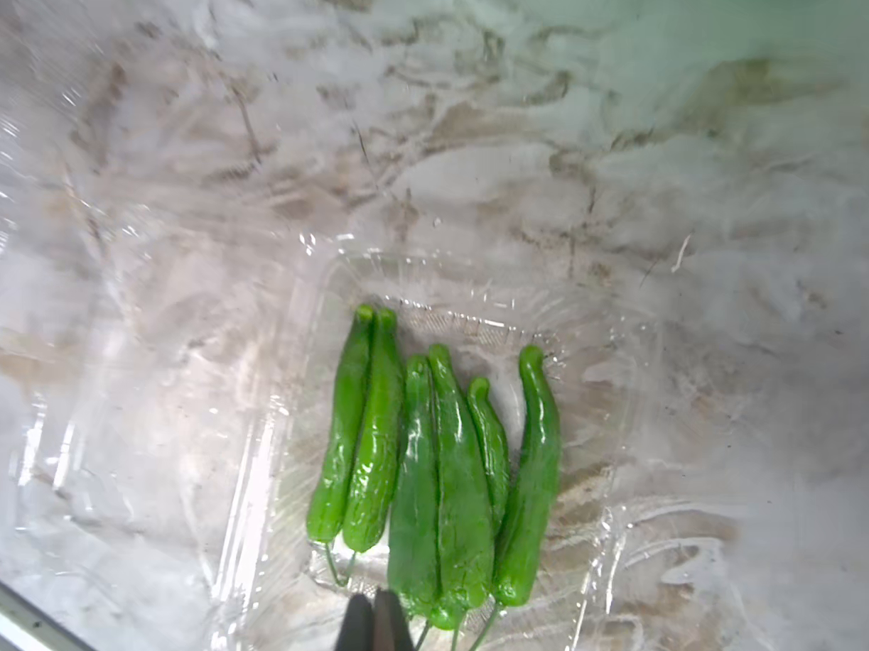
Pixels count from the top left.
the open pack @ (610, 397) lateral offset: 4.2 inches right
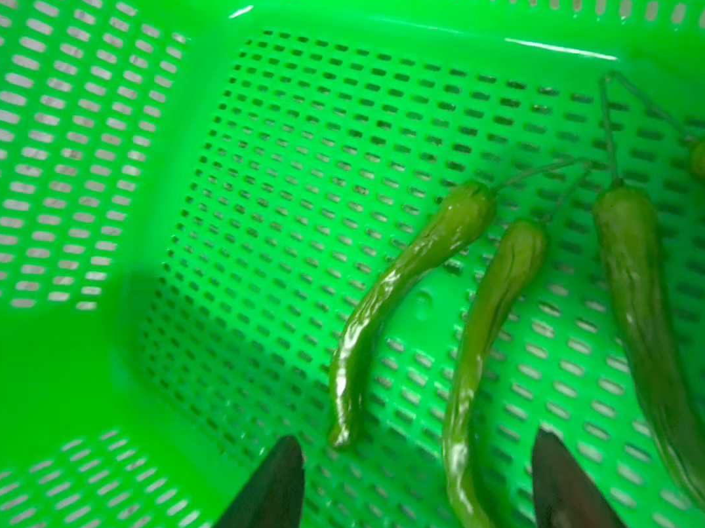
the green basket @ (71, 123) lateral offset: 6.0 inches left
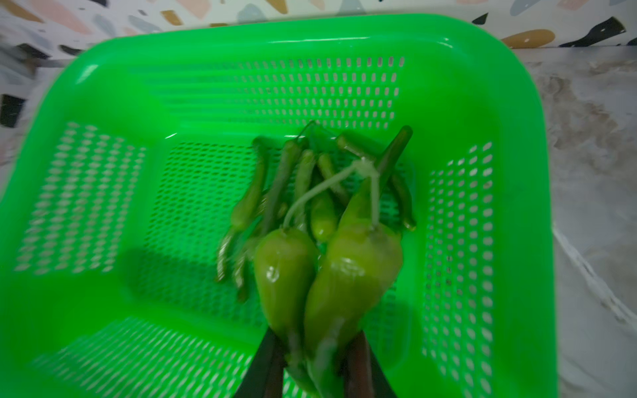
the bright green basket @ (103, 103) lateral offset: 8.2 inches left
